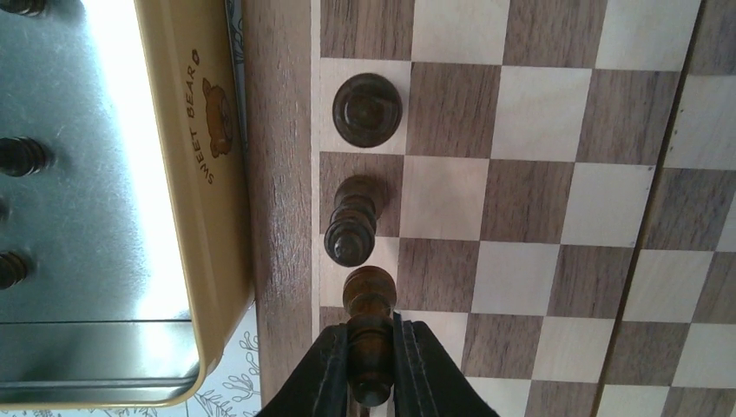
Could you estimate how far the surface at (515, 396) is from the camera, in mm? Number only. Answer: 159
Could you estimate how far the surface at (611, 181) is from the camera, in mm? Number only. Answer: 131
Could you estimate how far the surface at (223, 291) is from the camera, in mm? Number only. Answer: 131
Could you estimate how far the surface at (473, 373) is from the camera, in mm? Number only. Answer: 156
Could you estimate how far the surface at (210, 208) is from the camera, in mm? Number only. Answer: 119
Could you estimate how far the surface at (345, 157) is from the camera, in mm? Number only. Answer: 131
